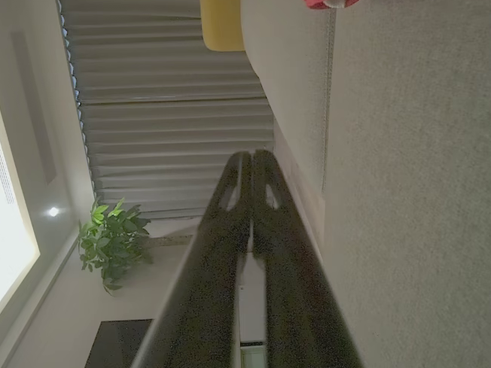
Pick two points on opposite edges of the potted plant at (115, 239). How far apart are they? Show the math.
Actual size ≈ 69.4 cm
Endpoints: (82, 267), (142, 218)
Apparent size = √((142 - 82)² + (267 - 218)²) = 77 px
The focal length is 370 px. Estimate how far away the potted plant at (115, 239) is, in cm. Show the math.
Distance from the camera = focal length · actual size / apparent size = 370 · 69.4 / 77 = 333.5 cm
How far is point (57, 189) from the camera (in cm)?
398.1
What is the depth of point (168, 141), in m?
4.015
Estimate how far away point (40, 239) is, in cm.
361.8
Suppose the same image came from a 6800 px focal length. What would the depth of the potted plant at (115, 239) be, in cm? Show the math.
Distance from the camera = focal length · actual size / apparent size = 6800 · 69.4 / 77 = 6128.8 cm
